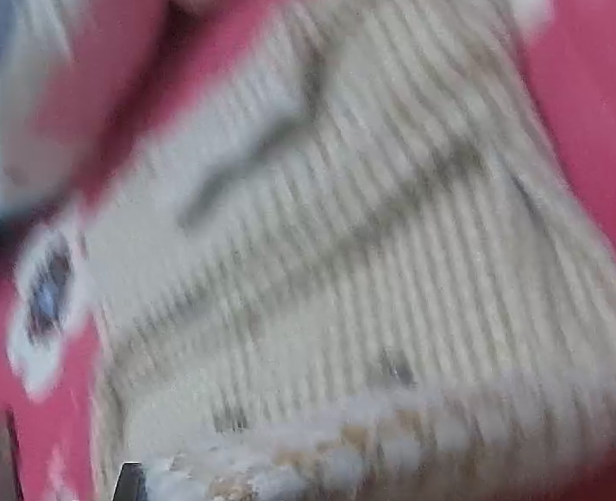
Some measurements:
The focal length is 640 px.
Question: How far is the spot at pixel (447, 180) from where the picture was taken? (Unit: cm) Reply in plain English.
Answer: Along the camera's viewing axis, the spot at pixel (447, 180) is 37.1 centimeters out.

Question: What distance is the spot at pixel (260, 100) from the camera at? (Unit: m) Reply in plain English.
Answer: In camera coordinates, the spot at pixel (260, 100) has a depth of 0.480 meters.

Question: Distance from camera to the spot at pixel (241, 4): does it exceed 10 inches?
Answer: Yes.

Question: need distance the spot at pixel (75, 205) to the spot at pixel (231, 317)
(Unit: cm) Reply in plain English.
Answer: The distance of the spot at pixel (75, 205) from the spot at pixel (231, 317) is about 37.8 centimeters.

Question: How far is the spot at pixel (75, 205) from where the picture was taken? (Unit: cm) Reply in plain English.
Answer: Looking through the camera, the spot at pixel (75, 205) is about 75.1 centimeters away.

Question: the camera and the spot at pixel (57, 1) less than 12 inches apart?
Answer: No.

